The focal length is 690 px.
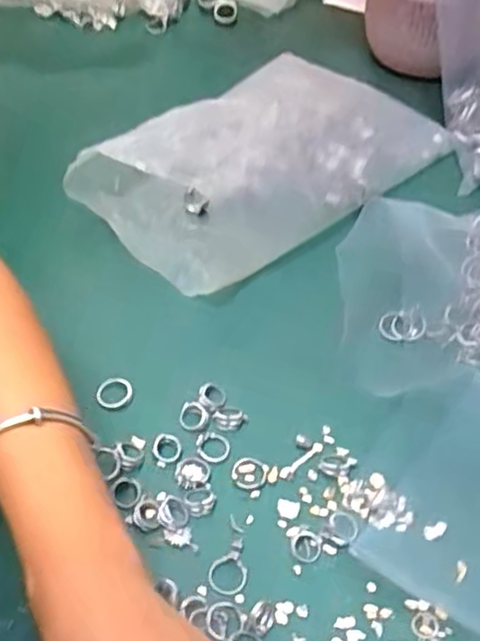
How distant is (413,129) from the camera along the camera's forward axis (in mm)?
624

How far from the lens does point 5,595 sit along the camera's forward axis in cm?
34.7

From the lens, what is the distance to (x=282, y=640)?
0.34 m

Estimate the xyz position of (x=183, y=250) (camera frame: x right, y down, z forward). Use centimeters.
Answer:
(-4.5, -4.9, 54.8)

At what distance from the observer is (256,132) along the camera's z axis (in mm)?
554

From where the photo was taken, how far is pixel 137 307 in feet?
1.73

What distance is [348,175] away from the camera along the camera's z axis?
0.58 m

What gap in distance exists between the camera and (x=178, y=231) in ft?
1.84

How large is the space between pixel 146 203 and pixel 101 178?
0.139 ft

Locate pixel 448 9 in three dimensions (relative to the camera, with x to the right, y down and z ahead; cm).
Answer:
(16.8, -24.6, 63.8)

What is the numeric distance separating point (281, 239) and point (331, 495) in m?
0.23

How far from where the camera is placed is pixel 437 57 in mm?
667

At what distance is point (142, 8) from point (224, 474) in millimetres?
583

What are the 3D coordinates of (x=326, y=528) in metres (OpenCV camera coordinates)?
(0.049, 0.119, 0.380)

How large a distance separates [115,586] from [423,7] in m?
0.56

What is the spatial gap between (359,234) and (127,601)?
28.0cm

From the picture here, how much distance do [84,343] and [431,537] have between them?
0.982 feet

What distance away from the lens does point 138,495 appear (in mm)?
389
